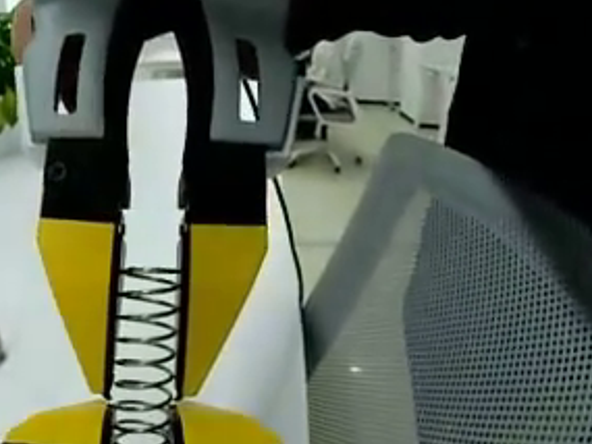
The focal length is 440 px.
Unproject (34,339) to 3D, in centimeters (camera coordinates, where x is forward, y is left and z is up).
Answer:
(29.8, 20.3, -9.9)

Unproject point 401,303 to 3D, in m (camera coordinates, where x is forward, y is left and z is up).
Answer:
(0.288, -0.074, -0.054)

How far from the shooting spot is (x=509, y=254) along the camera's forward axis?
227mm

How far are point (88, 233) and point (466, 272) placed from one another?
0.716 ft

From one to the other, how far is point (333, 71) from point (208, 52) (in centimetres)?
335.2

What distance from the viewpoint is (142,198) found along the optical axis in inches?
23.00

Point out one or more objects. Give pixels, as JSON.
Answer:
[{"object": "mesh office chair", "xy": [532, 389]}]

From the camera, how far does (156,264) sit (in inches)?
16.80

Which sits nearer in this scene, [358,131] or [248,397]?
[248,397]

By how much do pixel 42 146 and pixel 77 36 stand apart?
3.5 centimetres

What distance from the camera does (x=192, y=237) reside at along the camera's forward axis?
109 mm

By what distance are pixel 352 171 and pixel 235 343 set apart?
325.5 centimetres

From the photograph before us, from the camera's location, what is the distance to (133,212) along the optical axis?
0.537 metres

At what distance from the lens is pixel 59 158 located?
0.101m

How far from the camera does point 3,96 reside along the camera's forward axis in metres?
0.675

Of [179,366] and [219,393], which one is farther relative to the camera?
[219,393]

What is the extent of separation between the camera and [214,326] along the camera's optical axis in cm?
11.0

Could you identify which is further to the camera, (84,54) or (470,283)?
(470,283)
